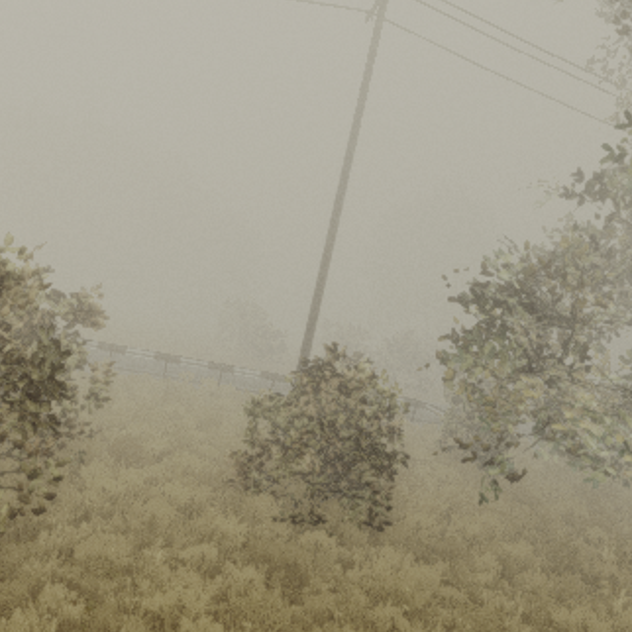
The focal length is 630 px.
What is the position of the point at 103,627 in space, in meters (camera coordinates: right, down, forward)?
(-1.99, 2.88, 5.73)

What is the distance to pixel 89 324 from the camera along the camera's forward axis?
35.3 ft

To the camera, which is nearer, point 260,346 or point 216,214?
point 260,346

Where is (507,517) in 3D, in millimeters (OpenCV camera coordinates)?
(3629, 3854, 12363)

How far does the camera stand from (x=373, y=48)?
16.7 meters

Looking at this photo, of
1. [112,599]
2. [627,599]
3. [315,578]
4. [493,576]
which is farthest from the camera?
[493,576]

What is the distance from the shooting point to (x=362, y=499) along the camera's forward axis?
1084 cm

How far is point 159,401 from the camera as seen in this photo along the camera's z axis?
16.5 meters

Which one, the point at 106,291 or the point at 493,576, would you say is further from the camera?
the point at 106,291

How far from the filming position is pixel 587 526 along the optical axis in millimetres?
12329

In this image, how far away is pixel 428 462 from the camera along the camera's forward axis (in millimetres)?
16294

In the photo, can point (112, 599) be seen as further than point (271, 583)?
No

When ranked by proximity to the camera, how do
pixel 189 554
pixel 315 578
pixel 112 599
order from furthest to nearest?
pixel 315 578
pixel 189 554
pixel 112 599

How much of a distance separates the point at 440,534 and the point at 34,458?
7.20 m

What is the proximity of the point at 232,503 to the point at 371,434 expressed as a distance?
2.40 metres

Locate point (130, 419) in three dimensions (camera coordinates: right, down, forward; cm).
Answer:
(-408, 223, 1346)

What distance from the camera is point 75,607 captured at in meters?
5.94

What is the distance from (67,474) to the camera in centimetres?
914
